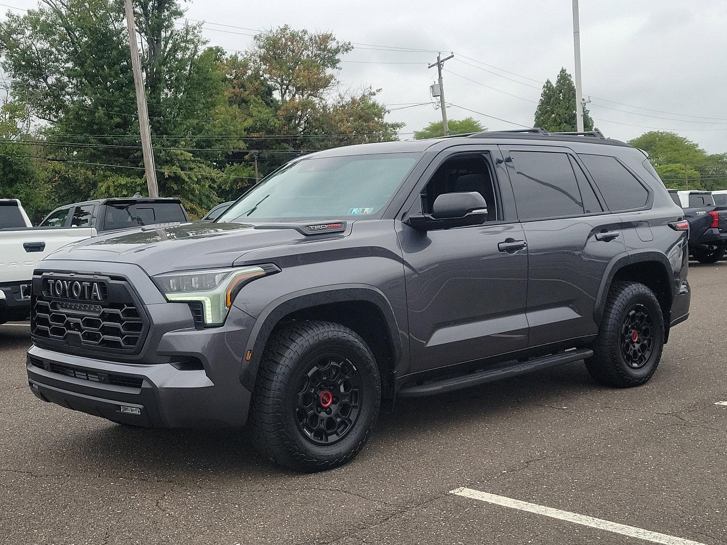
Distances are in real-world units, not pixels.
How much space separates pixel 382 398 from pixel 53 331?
1957 millimetres

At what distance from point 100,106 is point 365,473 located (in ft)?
106

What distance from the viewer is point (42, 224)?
12680 millimetres

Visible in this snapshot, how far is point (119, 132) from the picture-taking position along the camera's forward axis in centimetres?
3403

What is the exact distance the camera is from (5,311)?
866cm

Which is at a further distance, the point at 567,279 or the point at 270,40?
the point at 270,40

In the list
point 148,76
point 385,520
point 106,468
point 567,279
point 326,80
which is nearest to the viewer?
point 385,520

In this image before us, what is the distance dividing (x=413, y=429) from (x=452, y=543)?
1.75 metres

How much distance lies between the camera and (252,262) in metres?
3.93

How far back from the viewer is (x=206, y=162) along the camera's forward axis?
39000 millimetres

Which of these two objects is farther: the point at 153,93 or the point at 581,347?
the point at 153,93

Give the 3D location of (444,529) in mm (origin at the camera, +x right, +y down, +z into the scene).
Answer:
(364, 1153, 3418)

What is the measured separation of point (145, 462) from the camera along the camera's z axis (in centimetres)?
443

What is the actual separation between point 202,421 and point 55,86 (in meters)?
38.4

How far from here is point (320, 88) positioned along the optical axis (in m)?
57.1

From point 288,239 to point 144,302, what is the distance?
87cm

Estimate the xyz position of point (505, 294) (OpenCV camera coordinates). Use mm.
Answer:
(938, 143, 5035)

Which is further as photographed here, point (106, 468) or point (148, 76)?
point (148, 76)

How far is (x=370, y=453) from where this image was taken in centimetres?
452

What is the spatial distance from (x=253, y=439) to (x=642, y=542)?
1.96 meters

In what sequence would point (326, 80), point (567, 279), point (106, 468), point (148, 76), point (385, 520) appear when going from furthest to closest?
1. point (326, 80)
2. point (148, 76)
3. point (567, 279)
4. point (106, 468)
5. point (385, 520)

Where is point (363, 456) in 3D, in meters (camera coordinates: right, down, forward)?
(0.00, 1.08, 4.46)

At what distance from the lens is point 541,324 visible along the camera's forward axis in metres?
5.26
